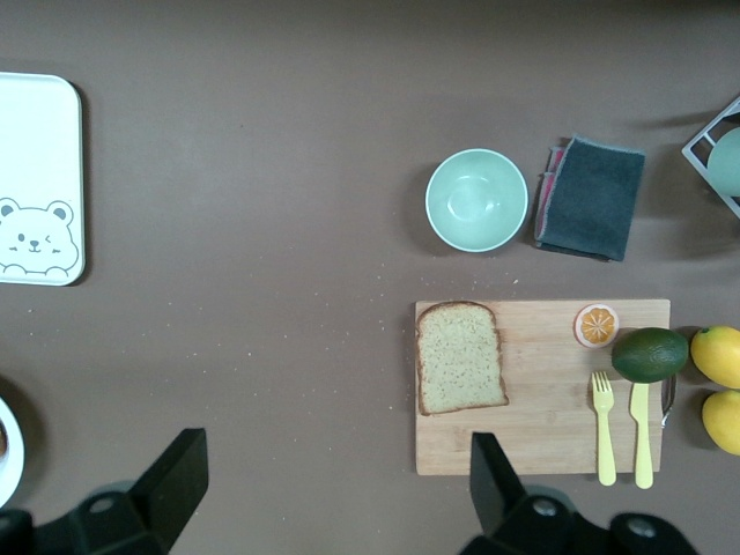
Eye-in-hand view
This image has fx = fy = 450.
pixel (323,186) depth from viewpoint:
576 millimetres
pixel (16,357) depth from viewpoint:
610 millimetres
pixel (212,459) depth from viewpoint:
622 millimetres
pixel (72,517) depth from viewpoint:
102 millimetres
